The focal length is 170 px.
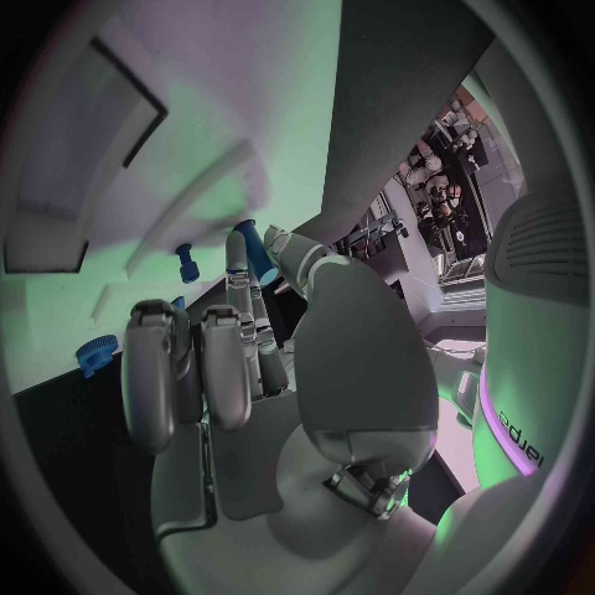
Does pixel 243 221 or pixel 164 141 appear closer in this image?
pixel 164 141

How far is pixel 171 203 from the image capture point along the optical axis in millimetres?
71

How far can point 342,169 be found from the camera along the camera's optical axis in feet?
0.51

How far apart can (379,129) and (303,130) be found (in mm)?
94

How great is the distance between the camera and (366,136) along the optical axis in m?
0.12

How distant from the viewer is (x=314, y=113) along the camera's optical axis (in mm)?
69

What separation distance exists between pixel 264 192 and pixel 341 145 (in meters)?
0.08

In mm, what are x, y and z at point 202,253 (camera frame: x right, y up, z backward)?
(-76, 29, -127)

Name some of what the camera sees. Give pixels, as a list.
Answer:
- small blue cylindrical peg (257,246)

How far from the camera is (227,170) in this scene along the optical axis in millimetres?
71

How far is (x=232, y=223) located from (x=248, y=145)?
0.184ft

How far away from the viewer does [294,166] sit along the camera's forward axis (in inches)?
4.12

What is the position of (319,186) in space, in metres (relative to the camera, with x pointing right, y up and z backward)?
(0.026, 0.088, -0.152)

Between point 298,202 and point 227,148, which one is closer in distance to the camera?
point 227,148

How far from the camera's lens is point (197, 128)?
4.7cm

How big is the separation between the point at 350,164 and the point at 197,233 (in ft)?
0.52

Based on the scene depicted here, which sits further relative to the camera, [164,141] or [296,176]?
[296,176]

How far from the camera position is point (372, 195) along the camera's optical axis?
288 mm
